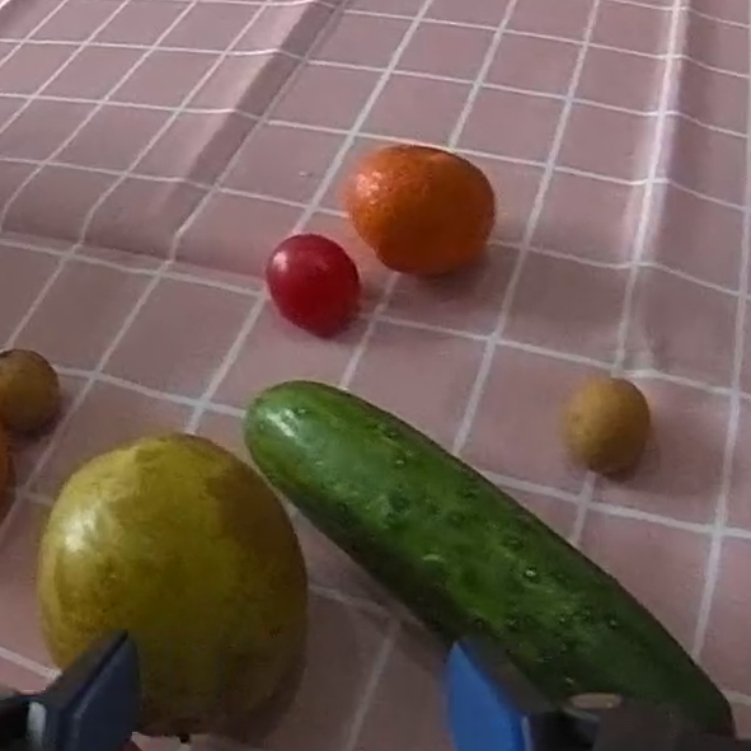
Versus the large yellow-green pear at [174, 577], is the cucumber at [477, 545] further right or further left in the image?
A) right
B) left
A) right

The red tomato at [314, 285] is where the cucumber at [477, 545] has to end up. Which way does it move, left or right?
A) left
B) right
A) left

Is the red tomato at [314, 285] too wide for gripper fingers that max out at 10 mm?
A) No
B) Yes
B) Yes

Would carrying the red tomato at [314, 285] to the large yellow-green pear at [174, 577] move it farther from the camera or closer to the camera?
A) farther
B) closer
B) closer

Compared to the cucumber at [477, 545], is the red tomato at [314, 285] down or up on screen?
A) up
B) down
A) up

